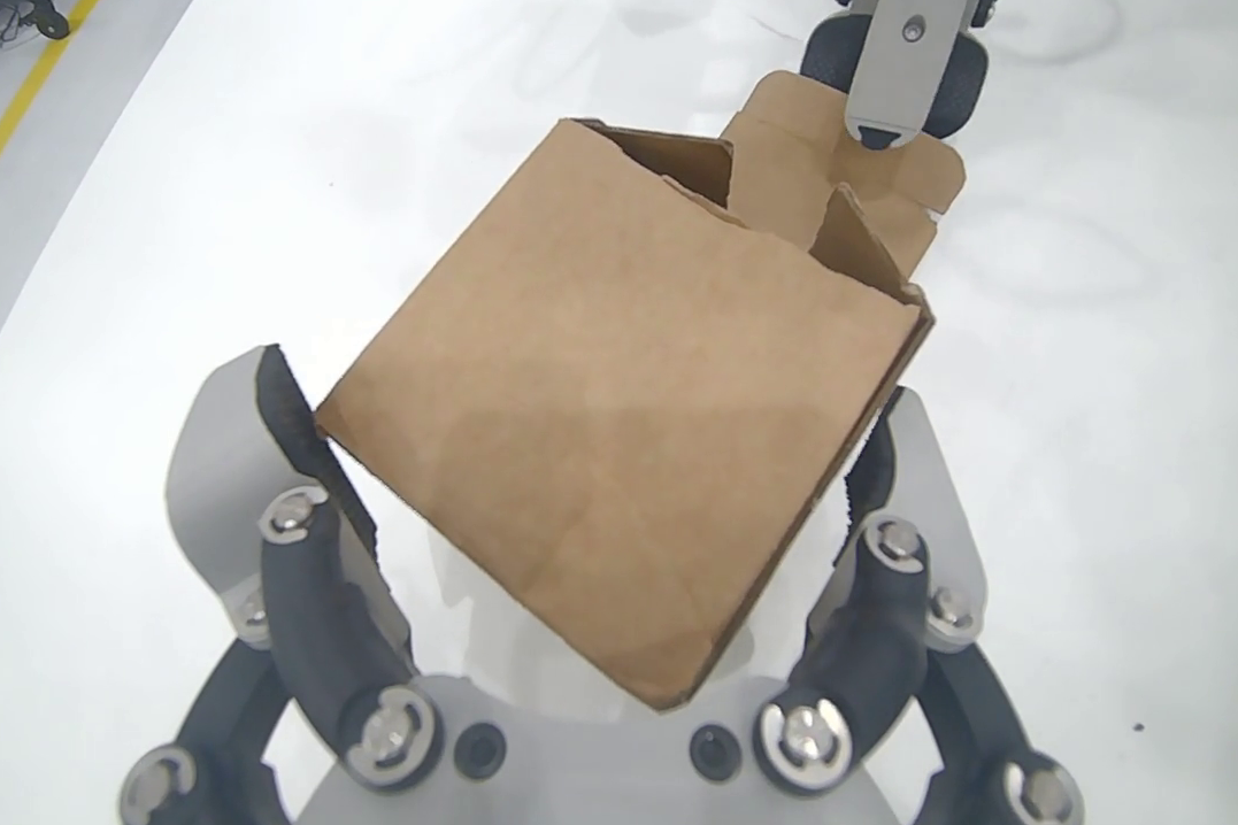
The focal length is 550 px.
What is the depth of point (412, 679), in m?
0.06
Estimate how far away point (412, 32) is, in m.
0.24
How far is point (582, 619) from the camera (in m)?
0.08
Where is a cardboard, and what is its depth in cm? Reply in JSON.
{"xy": [620, 394], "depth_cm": 9.3}
